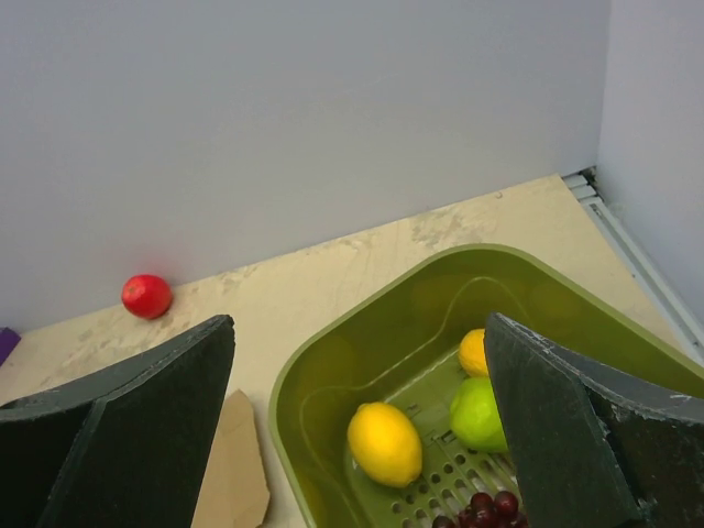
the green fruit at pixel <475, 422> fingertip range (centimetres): 28.5
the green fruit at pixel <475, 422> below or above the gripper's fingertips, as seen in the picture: below
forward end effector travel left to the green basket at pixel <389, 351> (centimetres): 14.8
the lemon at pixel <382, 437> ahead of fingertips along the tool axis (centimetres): 5.7
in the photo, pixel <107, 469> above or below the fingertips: below
